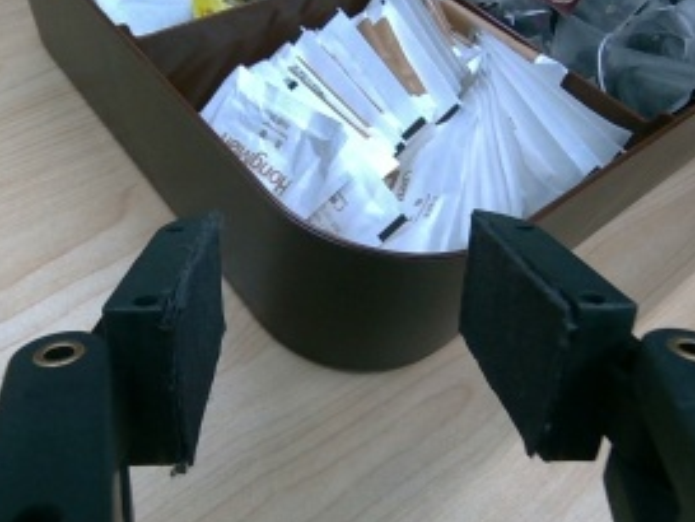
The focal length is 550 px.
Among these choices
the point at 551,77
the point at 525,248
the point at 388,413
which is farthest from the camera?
the point at 551,77

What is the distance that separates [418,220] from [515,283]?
7.4 centimetres

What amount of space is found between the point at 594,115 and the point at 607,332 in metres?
0.122

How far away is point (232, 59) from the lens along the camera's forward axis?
20.3cm

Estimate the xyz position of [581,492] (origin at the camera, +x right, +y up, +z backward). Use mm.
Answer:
(68, -68, -165)

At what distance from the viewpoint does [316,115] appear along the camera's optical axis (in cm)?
17.0

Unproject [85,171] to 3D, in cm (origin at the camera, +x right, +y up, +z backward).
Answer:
(-10.1, 3.4, -20.6)

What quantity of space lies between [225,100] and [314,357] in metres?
0.095

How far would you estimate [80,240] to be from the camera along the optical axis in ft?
0.617

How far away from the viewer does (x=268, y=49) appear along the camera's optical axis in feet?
0.688

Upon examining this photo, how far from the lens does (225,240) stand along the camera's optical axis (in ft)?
0.545

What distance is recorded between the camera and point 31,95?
0.226 meters

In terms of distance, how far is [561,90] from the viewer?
7.28 inches

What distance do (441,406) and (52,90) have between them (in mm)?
204

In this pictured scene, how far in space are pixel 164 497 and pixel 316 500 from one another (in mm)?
42

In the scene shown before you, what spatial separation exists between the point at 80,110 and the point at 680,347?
8.99 inches

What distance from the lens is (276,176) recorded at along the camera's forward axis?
0.178 m

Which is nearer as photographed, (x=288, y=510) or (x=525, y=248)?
(x=525, y=248)

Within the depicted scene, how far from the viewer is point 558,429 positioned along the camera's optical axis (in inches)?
3.25

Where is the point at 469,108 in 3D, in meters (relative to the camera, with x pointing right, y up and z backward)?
(0.039, 0.049, -0.180)

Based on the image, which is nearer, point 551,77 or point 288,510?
point 288,510

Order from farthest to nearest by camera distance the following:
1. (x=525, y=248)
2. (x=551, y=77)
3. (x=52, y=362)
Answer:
(x=551, y=77) → (x=525, y=248) → (x=52, y=362)

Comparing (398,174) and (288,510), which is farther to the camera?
(398,174)
